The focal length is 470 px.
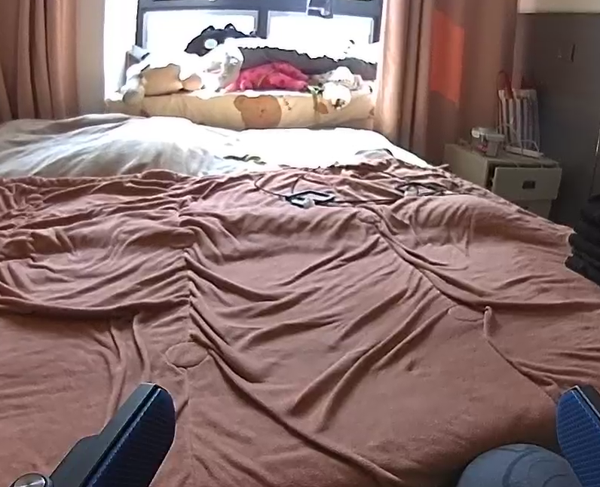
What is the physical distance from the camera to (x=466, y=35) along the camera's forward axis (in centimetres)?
192.6

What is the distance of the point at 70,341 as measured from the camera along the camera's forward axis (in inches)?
21.08

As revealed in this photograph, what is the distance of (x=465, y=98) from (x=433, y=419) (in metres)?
1.94

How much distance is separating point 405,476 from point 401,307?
294mm

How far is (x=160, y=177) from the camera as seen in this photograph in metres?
1.18

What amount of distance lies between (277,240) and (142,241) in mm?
256

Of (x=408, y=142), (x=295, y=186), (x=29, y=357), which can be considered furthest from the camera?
(x=408, y=142)

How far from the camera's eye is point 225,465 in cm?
36.9

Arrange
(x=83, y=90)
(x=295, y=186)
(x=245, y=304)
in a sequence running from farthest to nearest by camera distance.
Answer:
(x=83, y=90), (x=295, y=186), (x=245, y=304)

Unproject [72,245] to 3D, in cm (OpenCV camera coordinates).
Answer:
(-44.1, 0.3, 81.6)

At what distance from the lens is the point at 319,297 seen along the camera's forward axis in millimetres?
659

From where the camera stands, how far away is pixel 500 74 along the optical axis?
198.4cm

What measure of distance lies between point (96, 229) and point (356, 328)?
1.883ft

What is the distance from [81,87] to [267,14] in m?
1.21

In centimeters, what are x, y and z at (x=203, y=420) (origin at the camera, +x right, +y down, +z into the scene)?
(-9.8, 17.2, 42.4)

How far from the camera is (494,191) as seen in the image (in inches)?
68.52

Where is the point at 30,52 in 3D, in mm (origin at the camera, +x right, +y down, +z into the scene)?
(-1101, -750, 1508)

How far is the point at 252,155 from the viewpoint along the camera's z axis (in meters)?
1.46

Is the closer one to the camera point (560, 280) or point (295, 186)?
point (560, 280)

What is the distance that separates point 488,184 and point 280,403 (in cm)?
158.4

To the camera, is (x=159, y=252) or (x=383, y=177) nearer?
(x=159, y=252)

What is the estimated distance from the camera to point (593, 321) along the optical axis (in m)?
0.56

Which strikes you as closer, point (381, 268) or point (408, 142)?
point (381, 268)
